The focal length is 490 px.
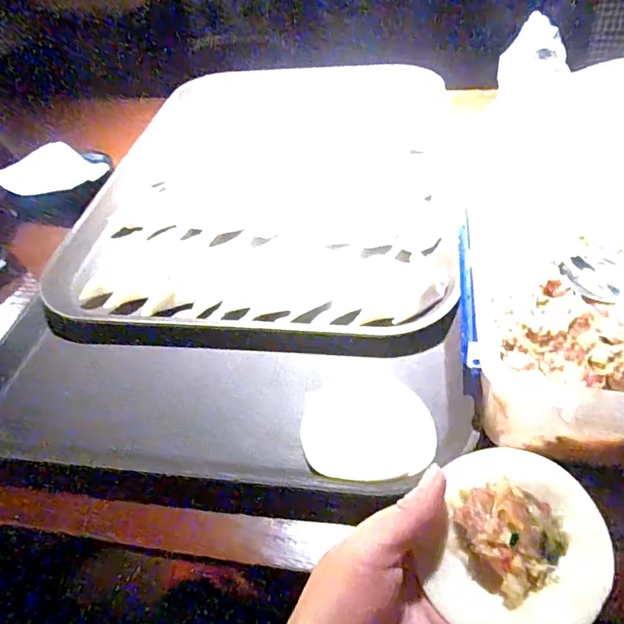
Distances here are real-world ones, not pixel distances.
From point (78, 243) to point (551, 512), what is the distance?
0.468 meters

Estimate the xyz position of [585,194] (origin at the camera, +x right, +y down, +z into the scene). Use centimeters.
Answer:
(24.8, -10.7, 44.5)

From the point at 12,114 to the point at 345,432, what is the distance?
0.537 m

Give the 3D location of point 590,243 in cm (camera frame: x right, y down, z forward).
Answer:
(20.3, -5.0, 35.9)

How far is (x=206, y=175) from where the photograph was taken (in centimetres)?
57.0

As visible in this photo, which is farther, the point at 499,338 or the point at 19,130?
the point at 19,130

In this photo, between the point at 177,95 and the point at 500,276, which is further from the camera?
the point at 177,95

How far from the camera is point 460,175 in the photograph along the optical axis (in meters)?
0.523

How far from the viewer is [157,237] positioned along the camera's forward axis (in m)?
0.504

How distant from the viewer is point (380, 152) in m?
0.588

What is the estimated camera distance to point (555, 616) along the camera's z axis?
207 millimetres

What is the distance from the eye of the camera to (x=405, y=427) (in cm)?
33.9

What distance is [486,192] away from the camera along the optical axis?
49.3 centimetres

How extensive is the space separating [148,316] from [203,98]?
1.329 feet

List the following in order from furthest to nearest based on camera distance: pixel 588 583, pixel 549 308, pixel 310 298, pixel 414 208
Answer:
pixel 414 208, pixel 310 298, pixel 549 308, pixel 588 583

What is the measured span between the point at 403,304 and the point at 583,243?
5.43 inches

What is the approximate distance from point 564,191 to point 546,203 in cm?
2.3

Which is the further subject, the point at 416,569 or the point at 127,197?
the point at 127,197

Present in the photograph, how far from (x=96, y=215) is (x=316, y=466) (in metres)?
0.367

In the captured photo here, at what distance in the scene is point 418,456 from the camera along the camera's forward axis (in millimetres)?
322

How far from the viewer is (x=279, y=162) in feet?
1.930

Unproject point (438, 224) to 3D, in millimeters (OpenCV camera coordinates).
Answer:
(122, -84, 473)

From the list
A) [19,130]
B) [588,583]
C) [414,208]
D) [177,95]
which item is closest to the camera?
[588,583]
